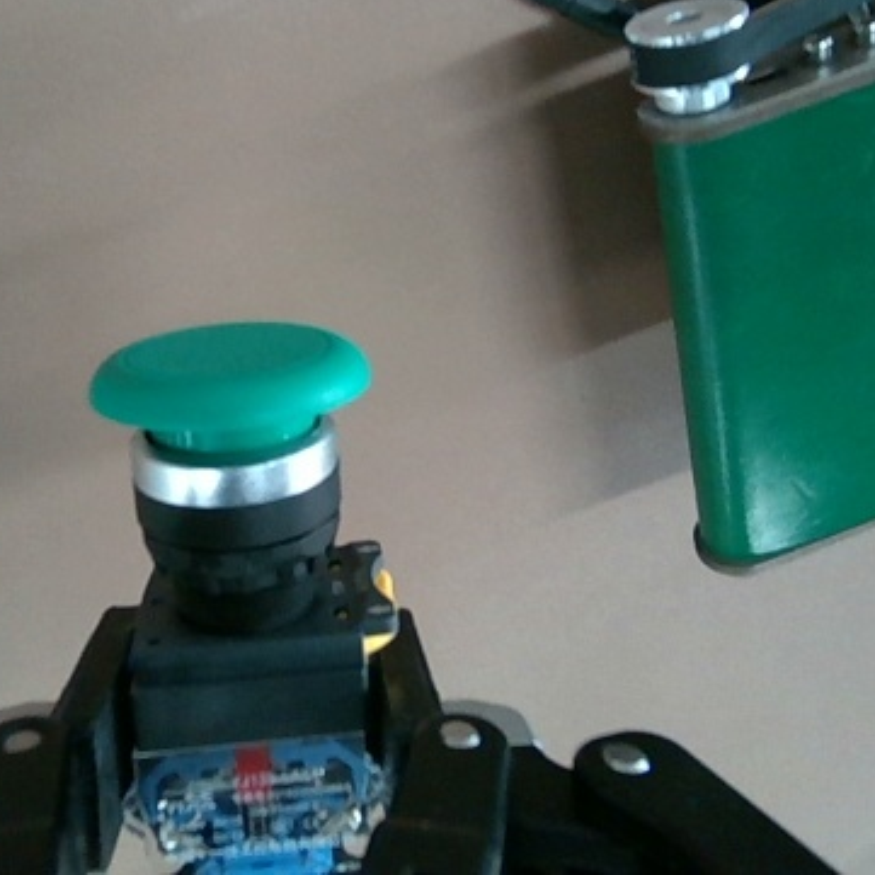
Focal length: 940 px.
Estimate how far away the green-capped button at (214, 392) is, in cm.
13.1
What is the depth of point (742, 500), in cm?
28.7
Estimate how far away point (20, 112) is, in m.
0.26
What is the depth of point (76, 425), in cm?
30.6
